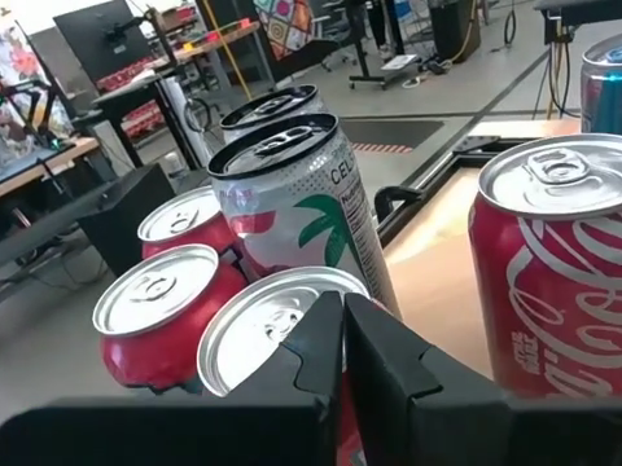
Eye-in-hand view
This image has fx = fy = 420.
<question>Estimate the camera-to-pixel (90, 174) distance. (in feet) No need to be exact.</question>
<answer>9</answer>
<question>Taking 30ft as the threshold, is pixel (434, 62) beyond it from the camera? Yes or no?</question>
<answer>no</answer>
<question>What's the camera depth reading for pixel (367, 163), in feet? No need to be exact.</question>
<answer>9</answer>
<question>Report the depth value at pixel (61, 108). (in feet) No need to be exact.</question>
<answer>10</answer>
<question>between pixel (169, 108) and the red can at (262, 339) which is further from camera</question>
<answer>pixel (169, 108)</answer>
